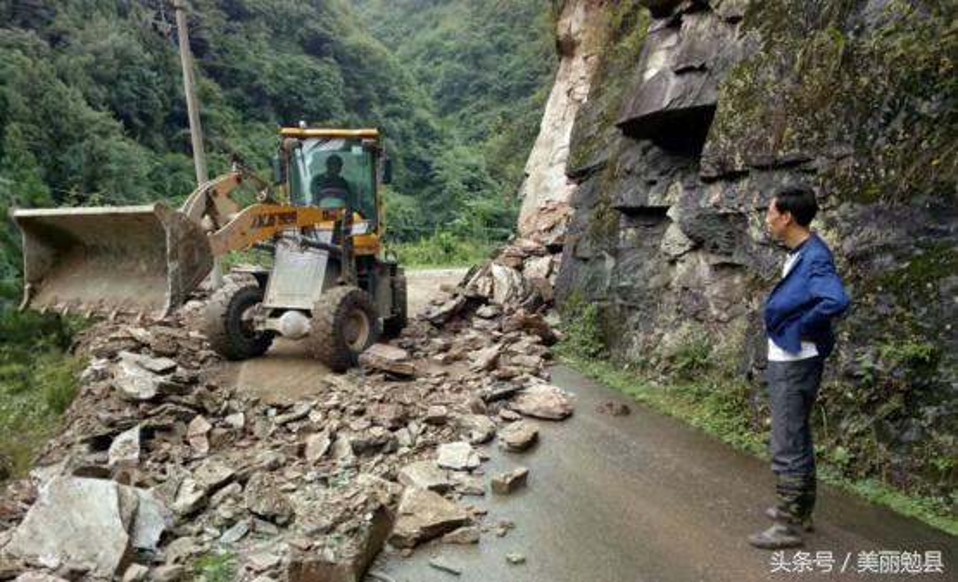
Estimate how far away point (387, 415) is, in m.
5.449
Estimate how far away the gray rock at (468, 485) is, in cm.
445.3
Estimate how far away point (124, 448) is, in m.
4.707
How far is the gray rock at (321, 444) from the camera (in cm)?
493.0
